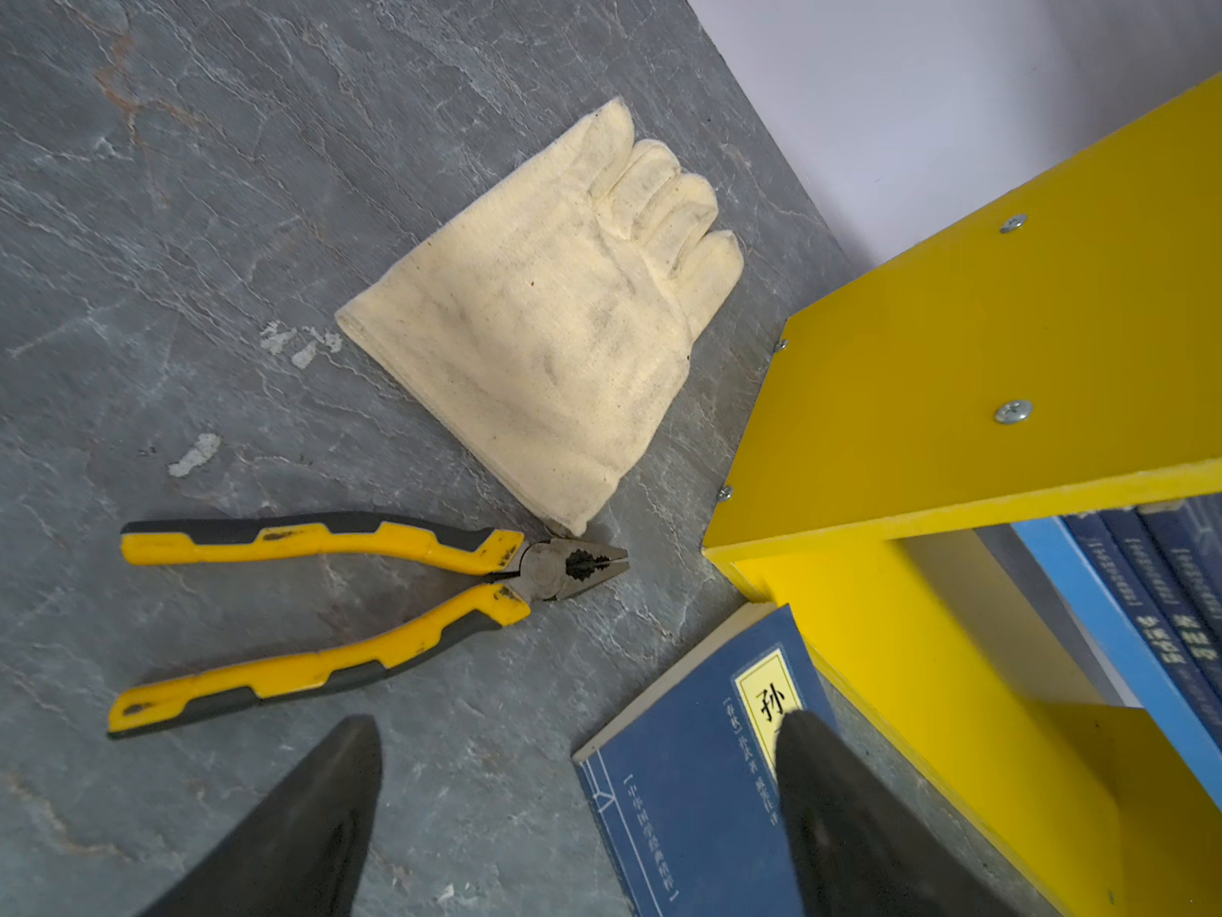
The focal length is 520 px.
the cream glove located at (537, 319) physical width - 13.4 cm
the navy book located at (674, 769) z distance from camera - 22.1 cm
